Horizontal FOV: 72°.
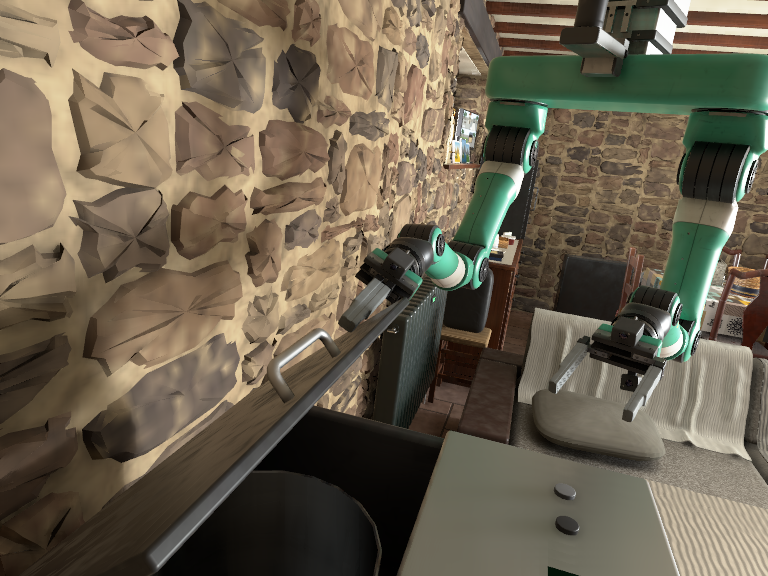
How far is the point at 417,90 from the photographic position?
2007 millimetres

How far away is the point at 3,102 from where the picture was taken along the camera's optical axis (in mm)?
511

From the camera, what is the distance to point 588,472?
25.60 inches

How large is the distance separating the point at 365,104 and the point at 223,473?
139.8cm

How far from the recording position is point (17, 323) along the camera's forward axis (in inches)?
22.48

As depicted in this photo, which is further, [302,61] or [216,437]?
[302,61]

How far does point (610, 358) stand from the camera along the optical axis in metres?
0.728

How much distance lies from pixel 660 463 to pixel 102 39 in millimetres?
2200

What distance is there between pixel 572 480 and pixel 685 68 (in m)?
0.682

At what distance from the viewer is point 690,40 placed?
3.502 metres

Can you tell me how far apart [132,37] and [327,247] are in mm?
818

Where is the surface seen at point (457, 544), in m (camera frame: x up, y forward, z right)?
(-0.246, 0.504, 0.071)

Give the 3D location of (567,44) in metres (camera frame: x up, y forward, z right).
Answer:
(0.386, 0.833, 0.291)

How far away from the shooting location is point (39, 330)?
0.608 m

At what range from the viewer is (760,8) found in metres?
2.867

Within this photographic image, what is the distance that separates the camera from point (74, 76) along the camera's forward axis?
23.26 inches

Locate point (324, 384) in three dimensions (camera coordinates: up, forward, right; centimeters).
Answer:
(-7.4, 40.4, -4.6)

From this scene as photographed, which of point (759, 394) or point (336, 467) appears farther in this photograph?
point (759, 394)

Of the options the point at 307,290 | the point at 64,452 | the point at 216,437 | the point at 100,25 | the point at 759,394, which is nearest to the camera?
the point at 216,437

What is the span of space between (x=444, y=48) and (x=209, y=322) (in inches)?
76.56

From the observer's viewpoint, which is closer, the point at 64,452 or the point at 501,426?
the point at 64,452

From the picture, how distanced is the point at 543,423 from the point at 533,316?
0.639 m

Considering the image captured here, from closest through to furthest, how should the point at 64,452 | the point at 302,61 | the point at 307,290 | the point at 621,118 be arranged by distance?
the point at 64,452 < the point at 302,61 < the point at 307,290 < the point at 621,118
